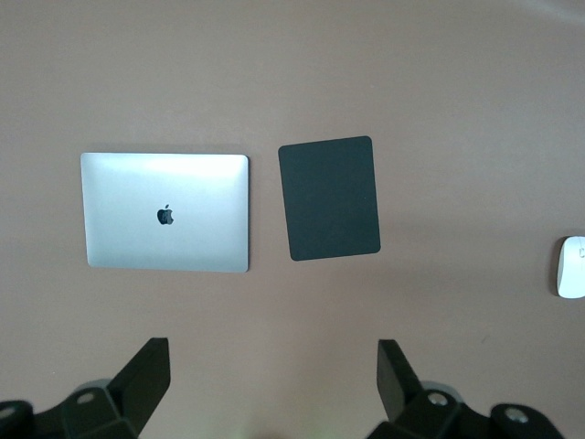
distance point (301, 165) and the silver laptop at (165, 224)
Use cm.
27

Depth estimate for point (334, 37), please. Use cm.
59

Tell me the distance from the camera to point (301, 165). Use cm.
62

Point (548, 269) from point (59, 290), distance, in cm?
91

is the silver laptop at (165, 224) further away than 120 cm from cam
(yes/no)
No

